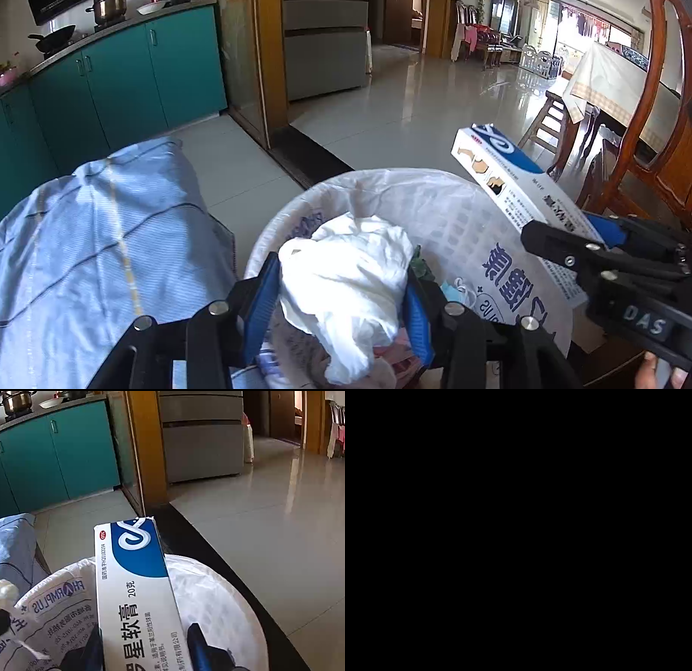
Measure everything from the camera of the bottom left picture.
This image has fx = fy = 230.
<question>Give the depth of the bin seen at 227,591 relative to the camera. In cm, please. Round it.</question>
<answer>23</answer>
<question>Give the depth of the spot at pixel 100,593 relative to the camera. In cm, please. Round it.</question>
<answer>11</answer>
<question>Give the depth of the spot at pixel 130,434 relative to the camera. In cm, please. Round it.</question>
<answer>107</answer>
